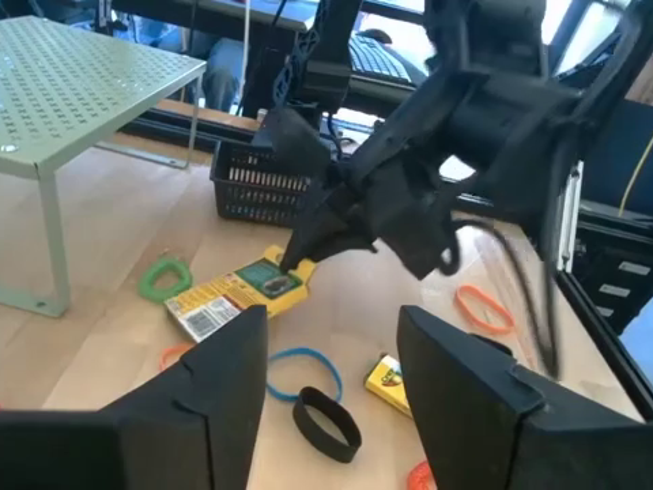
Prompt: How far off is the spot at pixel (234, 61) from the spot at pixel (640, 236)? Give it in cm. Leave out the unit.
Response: 80.6

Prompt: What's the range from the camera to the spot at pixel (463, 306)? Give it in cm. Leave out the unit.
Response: 46.3

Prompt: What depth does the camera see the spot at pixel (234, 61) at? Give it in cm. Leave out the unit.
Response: 93.9

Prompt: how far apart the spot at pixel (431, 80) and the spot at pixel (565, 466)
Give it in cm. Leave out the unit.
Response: 30.8

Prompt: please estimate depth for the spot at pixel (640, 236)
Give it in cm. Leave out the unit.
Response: 68.9

